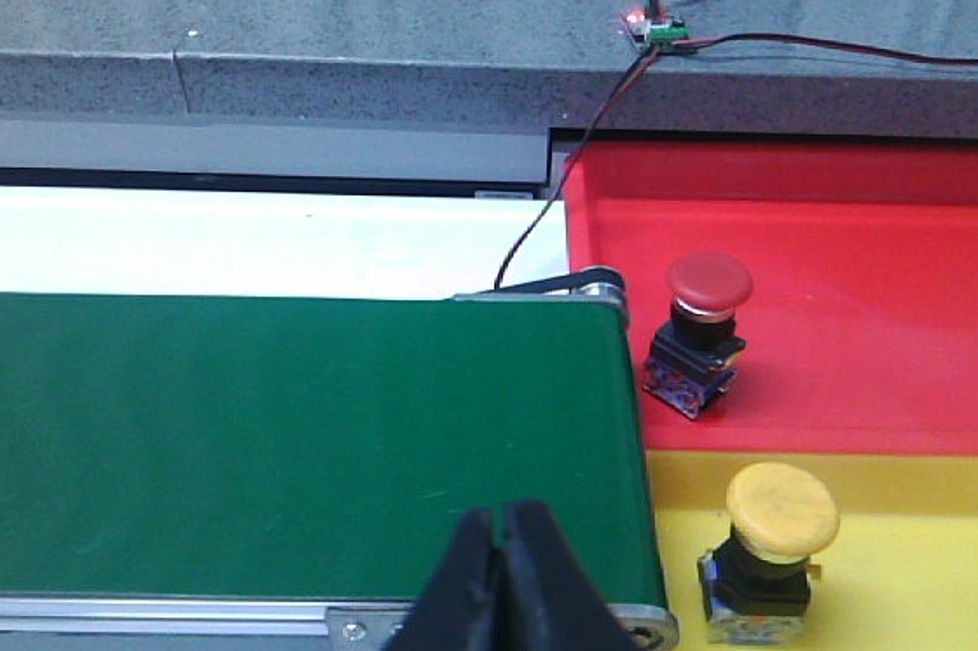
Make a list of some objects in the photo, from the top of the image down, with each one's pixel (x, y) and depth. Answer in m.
1. small green circuit board: [659, 35]; 0.501 m
2. red push button: [704, 281]; 0.381 m
3. yellow push button: [779, 512]; 0.292 m

